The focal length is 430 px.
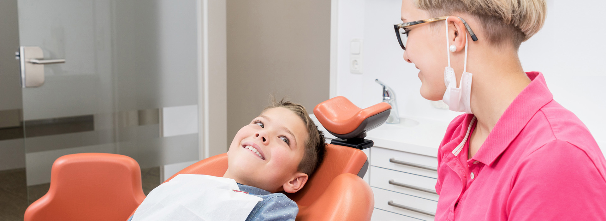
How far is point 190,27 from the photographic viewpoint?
266cm

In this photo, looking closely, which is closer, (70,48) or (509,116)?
(509,116)

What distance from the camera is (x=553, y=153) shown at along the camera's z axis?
0.68m

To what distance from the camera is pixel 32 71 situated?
209 centimetres

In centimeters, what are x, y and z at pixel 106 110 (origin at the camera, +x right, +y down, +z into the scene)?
(-109, 0, 238)

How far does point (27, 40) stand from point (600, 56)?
2.63m

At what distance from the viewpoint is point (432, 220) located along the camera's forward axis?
1864mm

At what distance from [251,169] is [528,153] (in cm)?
85

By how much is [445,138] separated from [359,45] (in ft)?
4.84

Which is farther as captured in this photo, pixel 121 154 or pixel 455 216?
pixel 121 154

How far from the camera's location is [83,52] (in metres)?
2.25

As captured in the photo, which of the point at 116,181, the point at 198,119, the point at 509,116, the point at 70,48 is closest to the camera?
the point at 509,116

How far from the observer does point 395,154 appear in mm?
1930

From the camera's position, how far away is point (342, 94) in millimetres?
2652

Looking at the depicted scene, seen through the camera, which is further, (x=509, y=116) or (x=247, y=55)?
(x=247, y=55)

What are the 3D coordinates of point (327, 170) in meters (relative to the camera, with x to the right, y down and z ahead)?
(0.08, 0.20, 1.43)

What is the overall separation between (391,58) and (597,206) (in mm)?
1842

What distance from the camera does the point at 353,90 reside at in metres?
2.61

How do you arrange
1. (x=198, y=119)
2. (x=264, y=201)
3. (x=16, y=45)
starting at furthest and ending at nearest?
(x=16, y=45) > (x=198, y=119) > (x=264, y=201)

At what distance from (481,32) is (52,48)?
2.09 m

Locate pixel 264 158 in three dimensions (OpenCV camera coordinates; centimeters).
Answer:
(-12, 15, 137)

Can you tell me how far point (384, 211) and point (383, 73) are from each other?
852 mm

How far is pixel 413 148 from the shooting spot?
1854 mm
